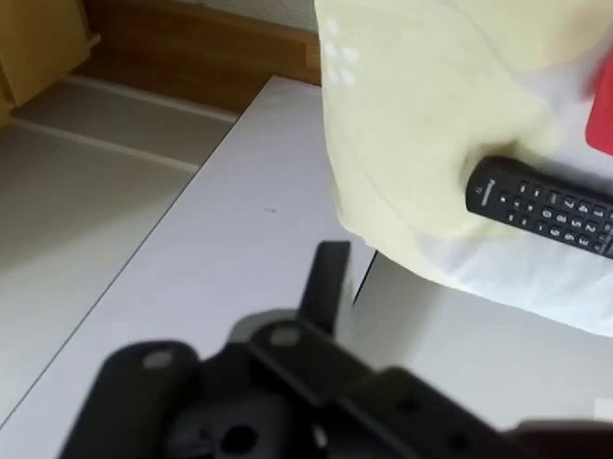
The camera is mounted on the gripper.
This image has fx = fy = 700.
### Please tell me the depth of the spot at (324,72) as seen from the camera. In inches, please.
approximately 20.5 in

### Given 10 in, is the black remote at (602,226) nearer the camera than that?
no

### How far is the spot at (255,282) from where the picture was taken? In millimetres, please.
approximately 1055 mm

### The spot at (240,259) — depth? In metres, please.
approximately 1.091 m

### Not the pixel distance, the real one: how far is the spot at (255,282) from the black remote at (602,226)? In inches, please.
approximately 26.0 in

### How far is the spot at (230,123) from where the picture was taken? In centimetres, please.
approximately 141.7 cm

